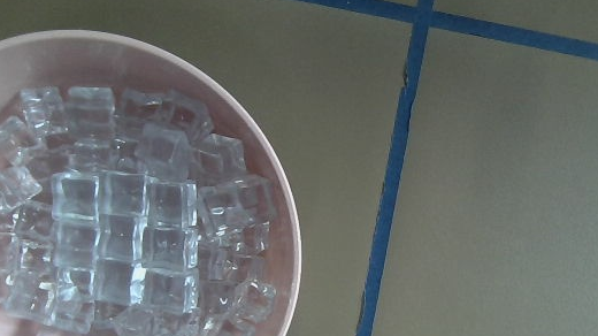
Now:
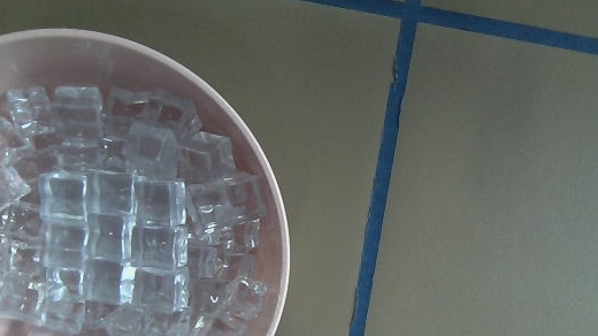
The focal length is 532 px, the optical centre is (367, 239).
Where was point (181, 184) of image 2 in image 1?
[192, 186]
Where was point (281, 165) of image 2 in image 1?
[290, 167]
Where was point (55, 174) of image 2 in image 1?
[67, 174]
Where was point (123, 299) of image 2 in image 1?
[133, 300]
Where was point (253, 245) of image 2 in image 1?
[263, 248]
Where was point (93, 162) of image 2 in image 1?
[105, 163]
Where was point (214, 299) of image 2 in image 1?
[223, 301]
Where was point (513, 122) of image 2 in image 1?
[522, 128]
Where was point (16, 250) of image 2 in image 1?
[27, 249]
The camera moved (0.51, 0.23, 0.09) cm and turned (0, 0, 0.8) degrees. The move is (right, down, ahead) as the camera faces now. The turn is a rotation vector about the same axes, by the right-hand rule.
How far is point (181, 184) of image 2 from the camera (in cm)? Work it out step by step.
Match in image 1: (192, 186)
Lens distortion: small
Without the rotation = (192, 186) rotated by (0, 0, -0.8) degrees = (191, 188)
Disparity in x = 191 - 181 = 10 px
Pixels from centre = 191 - 367 = -176 px
Depth = (focal length * move right - pixels from centre * move ahead) / disparity = (532 * 0.51 - (-176) * 0.09) / 10 = (271.32 - (-15.84)) / 10 = 287.16 / 10 = 28.7 cm
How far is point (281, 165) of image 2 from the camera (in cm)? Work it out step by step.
Match in image 1: (290, 167)
Lens distortion: small
Without the rotation = (290, 167) rotated by (0, 0, -0.8) degrees = (289, 168)
Disparity in x = 289 - 281 = 8 px, too small to triangulate
Depth by eye: about 34.0 cm
